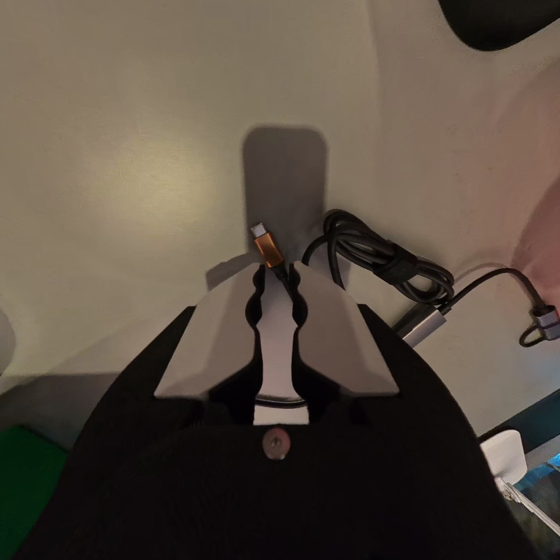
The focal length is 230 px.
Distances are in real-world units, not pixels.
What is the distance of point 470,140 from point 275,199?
13.2 cm

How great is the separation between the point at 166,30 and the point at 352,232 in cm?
13.2

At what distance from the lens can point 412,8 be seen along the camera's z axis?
11.9 cm

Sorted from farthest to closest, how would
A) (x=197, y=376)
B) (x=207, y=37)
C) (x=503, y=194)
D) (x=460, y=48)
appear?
(x=503, y=194), (x=460, y=48), (x=207, y=37), (x=197, y=376)

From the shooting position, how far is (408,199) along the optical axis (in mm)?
158

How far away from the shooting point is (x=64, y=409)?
16.7cm

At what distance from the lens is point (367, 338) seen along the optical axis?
81mm

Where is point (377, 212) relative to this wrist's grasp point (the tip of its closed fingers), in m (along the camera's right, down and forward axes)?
(0.067, -0.039, 0.013)

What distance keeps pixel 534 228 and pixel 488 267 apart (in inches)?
1.76

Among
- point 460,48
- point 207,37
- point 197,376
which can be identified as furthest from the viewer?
point 460,48

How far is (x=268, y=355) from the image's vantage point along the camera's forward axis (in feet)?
0.608

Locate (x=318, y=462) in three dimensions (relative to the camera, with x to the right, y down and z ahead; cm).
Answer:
(0.8, 3.7, 4.7)

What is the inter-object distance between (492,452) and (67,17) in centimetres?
54.5

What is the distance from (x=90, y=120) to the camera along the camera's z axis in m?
0.112

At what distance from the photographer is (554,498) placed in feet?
8.986

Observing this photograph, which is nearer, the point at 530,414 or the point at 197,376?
the point at 197,376

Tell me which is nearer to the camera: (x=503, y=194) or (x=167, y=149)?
(x=167, y=149)

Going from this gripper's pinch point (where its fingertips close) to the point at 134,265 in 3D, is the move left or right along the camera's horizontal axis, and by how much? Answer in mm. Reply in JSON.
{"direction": "left", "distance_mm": 86}

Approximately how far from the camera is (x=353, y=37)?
11.9cm

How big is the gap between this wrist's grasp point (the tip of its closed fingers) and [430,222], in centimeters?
11.7

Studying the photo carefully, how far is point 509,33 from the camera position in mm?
123

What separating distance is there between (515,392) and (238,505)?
14.83 inches

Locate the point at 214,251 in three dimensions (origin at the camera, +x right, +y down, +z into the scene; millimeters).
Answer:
(-41, -18, 147)

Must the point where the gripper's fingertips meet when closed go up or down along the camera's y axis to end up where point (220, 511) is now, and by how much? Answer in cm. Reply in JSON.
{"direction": "down", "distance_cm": 4.8}

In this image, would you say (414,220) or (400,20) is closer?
(400,20)

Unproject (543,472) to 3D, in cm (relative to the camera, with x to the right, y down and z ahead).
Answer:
(254.9, 186.4, 227.0)

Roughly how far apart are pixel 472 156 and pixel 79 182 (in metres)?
0.234
